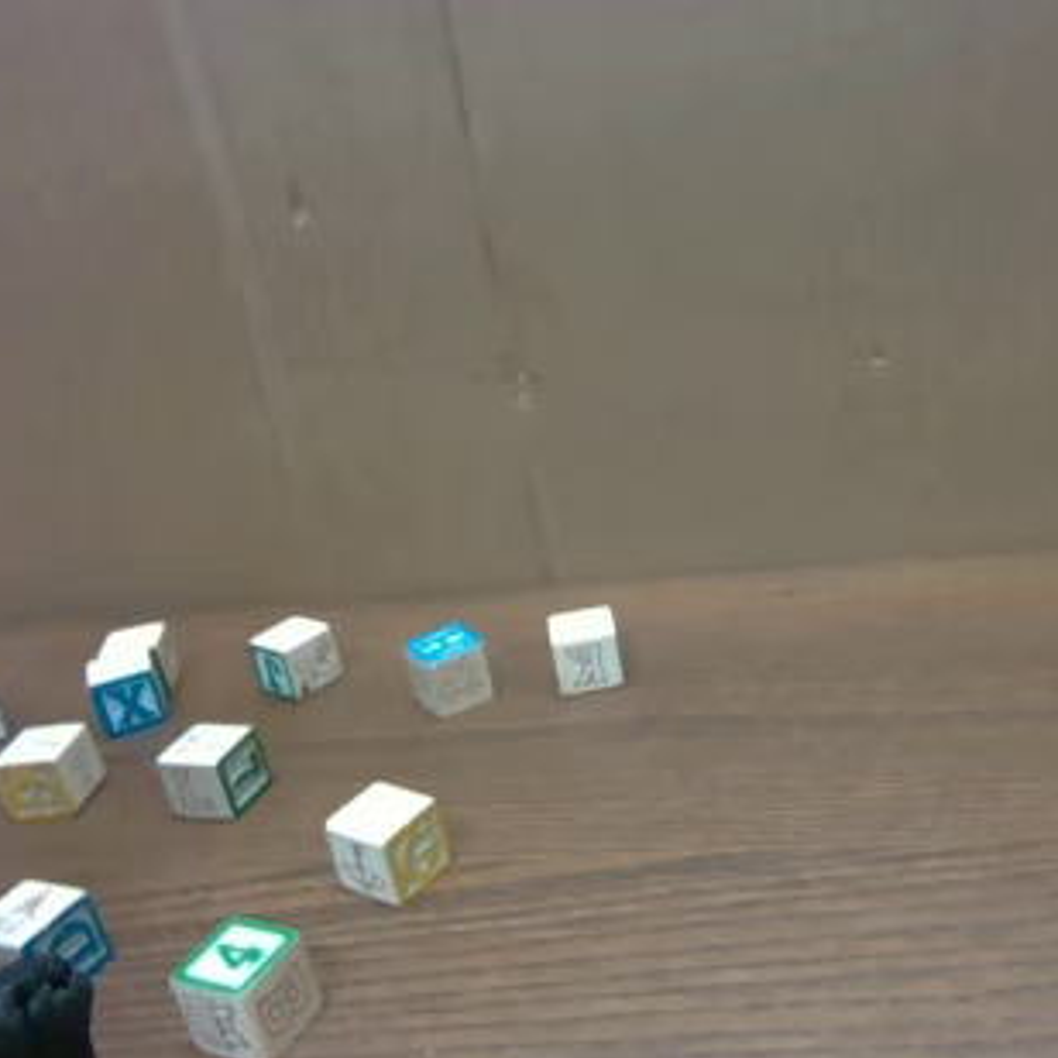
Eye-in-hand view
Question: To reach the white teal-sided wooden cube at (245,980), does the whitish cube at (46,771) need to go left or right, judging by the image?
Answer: right

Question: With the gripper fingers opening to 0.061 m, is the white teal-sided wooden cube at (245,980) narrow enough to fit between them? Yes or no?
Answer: Yes

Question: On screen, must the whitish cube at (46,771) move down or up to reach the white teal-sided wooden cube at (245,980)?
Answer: down

